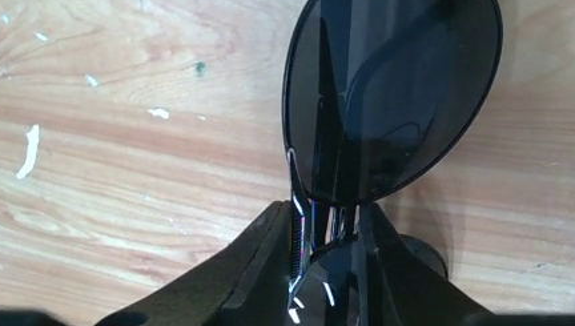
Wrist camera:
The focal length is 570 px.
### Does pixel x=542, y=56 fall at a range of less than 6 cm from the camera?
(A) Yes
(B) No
(B)

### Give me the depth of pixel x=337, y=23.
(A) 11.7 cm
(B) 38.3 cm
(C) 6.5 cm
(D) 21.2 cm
(A)

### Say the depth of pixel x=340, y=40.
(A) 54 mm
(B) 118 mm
(B)

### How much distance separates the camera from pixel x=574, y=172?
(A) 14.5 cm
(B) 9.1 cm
(A)

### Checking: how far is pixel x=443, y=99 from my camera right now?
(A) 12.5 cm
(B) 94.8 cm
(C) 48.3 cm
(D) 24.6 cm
(A)

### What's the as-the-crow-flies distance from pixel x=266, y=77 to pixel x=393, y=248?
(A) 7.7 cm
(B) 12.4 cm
(A)

